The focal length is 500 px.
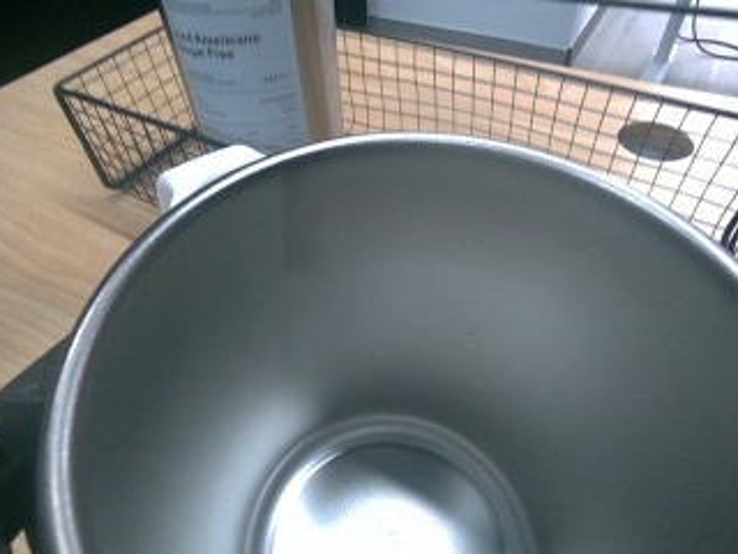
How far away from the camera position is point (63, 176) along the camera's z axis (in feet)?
1.212

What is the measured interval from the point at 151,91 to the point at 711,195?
44.8 cm

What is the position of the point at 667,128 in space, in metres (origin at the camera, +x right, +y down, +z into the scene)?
(0.219, -0.109, 0.368)

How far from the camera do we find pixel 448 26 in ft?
5.953

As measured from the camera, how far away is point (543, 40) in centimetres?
167.3

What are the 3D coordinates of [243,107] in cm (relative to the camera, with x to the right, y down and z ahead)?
(-6.4, -8.6, 25.3)

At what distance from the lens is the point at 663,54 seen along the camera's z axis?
1.561m

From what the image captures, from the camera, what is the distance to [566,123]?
0.369m

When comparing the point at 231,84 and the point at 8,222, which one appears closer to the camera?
the point at 231,84

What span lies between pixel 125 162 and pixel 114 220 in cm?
6.7

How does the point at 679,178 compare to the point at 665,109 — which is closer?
the point at 679,178

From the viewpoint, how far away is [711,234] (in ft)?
0.957

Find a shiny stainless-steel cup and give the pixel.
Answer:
[453, 370]

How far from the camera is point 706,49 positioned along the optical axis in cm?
174.4

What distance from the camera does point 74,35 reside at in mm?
958

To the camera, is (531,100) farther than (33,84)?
No

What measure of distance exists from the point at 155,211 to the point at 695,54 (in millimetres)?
2008

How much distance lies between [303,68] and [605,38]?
1959 millimetres
